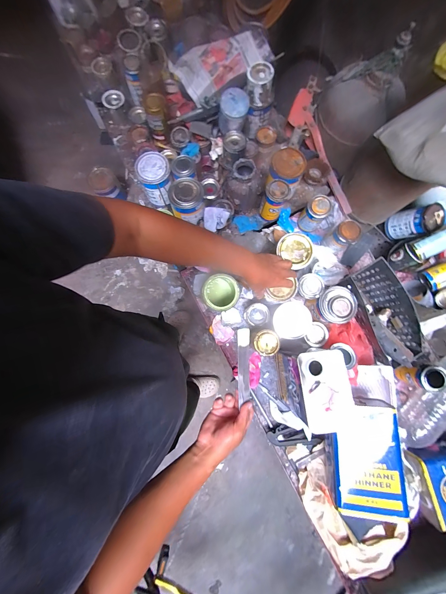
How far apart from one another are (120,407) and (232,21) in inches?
57.54

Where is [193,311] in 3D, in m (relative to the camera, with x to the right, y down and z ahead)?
(-0.180, 0.089, 1.404)

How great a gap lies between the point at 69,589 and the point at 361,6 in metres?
1.632

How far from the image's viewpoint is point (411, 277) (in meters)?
0.818

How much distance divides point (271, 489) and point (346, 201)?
149.9 cm

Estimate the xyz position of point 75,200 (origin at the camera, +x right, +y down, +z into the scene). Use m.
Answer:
(-0.177, -0.116, 0.273)

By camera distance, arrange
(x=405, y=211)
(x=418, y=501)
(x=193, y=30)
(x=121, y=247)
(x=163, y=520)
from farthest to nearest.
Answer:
(x=405, y=211) → (x=193, y=30) → (x=418, y=501) → (x=163, y=520) → (x=121, y=247)

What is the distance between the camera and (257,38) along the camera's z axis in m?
0.663

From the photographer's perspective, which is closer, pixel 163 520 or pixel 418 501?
pixel 163 520

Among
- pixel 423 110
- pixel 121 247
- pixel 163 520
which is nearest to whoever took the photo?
pixel 121 247

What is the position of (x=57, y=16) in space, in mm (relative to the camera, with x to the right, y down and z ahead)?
(-615, -1037, 823)

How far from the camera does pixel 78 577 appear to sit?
20.7 cm

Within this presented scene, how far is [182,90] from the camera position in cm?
72.7

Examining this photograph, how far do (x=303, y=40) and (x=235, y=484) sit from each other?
2269mm

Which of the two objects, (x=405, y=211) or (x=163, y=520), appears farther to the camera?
(x=405, y=211)

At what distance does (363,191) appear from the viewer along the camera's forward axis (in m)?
0.785

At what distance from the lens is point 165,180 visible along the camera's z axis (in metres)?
0.681

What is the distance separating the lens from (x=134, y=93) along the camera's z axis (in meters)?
0.785

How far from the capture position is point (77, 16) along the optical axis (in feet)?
2.686

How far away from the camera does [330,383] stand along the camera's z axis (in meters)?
0.510

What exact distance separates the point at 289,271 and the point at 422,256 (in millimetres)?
554

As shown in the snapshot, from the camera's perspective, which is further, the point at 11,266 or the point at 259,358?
the point at 259,358

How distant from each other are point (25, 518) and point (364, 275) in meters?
0.841
